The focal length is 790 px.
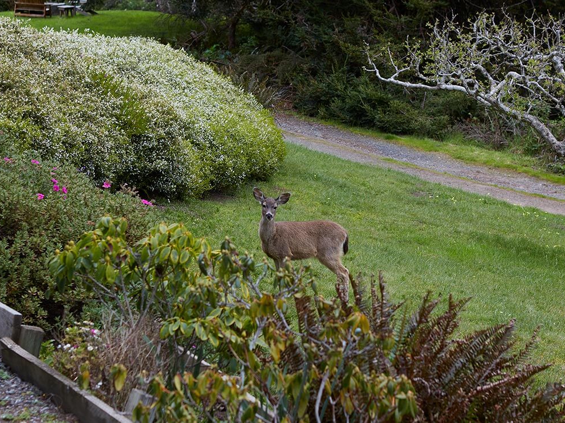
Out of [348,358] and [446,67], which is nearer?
[348,358]

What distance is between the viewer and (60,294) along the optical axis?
651 cm

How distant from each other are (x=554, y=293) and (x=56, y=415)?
25.1 ft

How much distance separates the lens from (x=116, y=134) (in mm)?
11485

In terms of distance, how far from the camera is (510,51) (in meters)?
18.0

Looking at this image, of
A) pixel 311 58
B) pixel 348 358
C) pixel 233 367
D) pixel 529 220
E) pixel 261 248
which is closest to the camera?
pixel 348 358

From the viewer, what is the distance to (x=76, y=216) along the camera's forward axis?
7369mm

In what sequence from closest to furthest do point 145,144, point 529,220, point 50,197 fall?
point 50,197
point 145,144
point 529,220

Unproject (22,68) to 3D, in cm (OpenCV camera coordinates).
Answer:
(-382, -211, 1162)

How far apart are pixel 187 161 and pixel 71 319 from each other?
619cm

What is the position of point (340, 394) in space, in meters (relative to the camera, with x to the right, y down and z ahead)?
(0.30, 0.94, 4.01)

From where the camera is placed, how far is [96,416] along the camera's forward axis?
4.90 metres

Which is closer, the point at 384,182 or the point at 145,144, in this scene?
the point at 145,144

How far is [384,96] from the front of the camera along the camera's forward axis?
25.5 meters

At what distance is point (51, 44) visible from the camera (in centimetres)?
1332

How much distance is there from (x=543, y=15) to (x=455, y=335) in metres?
20.0

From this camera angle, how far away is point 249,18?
29940 millimetres

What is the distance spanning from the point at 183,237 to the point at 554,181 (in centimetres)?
1723

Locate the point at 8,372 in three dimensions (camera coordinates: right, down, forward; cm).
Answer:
(-196, 115, 564)

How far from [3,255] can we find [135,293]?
1486 millimetres

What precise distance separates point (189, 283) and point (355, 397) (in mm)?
1440

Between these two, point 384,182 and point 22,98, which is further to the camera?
point 384,182

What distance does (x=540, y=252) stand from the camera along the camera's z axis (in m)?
13.0
